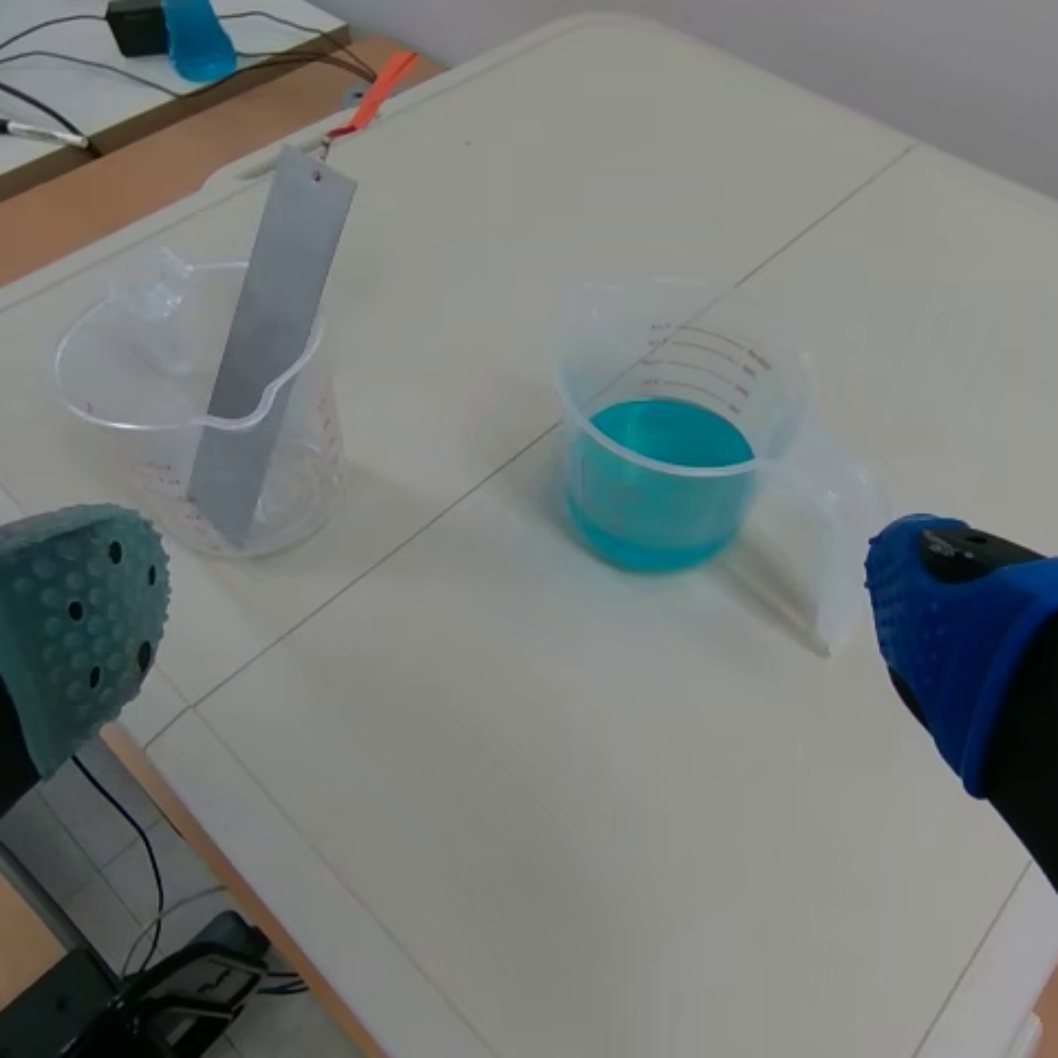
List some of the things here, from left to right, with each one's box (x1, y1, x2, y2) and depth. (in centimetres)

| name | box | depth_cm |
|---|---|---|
| clear plastic beaker | [55, 251, 344, 558] | 33.7 |
| gray metal strip | [187, 148, 357, 547] | 30.5 |
| clear plastic beaker | [558, 280, 888, 646] | 36.3 |

